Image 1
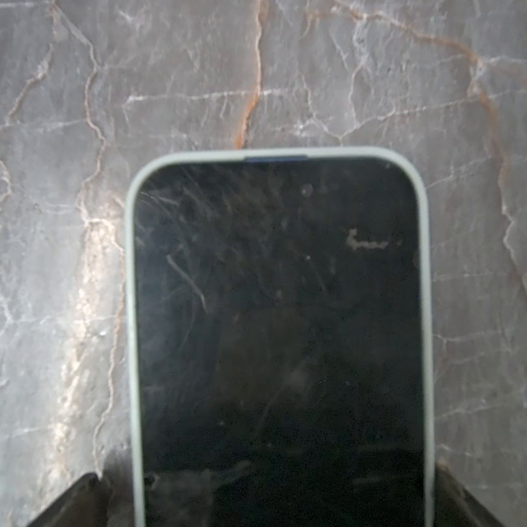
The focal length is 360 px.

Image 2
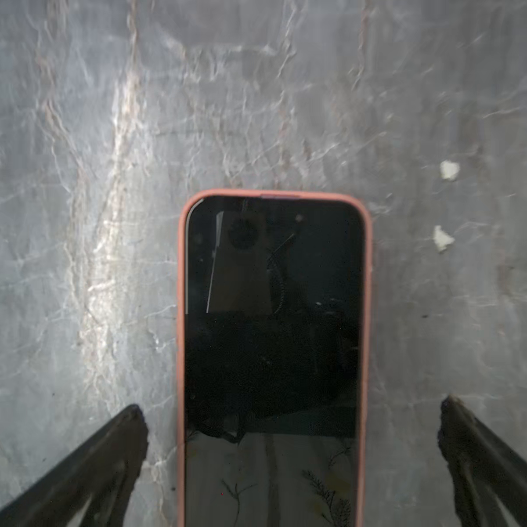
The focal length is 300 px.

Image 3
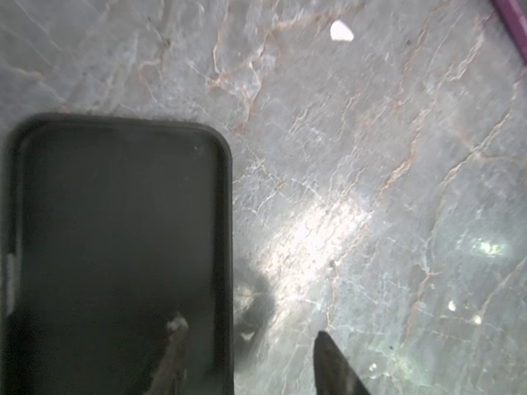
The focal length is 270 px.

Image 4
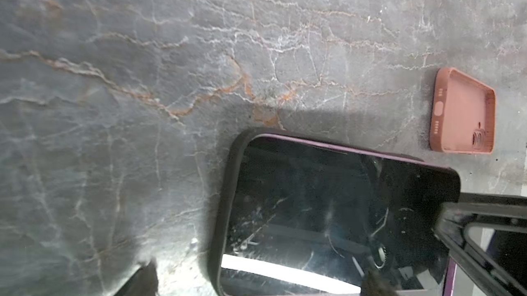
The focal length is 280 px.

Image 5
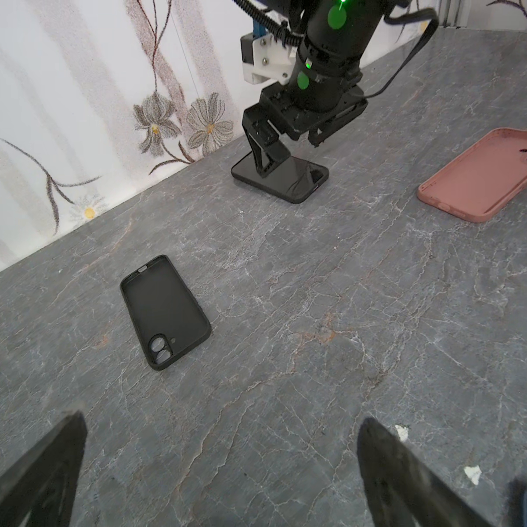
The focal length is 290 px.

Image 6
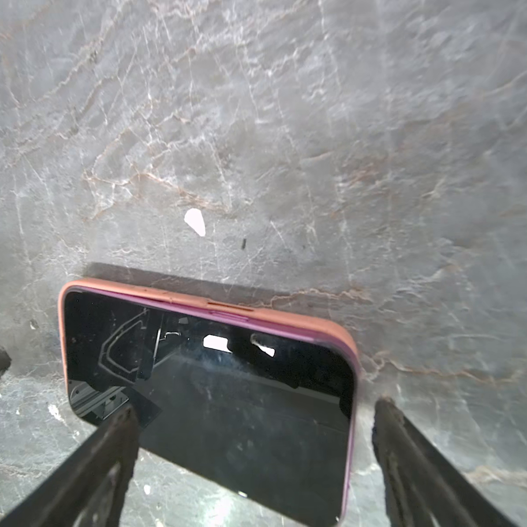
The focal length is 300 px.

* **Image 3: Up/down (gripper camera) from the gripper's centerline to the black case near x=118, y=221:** up
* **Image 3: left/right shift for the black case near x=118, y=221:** left: 2 inches
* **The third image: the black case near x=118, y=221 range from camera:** 4 inches
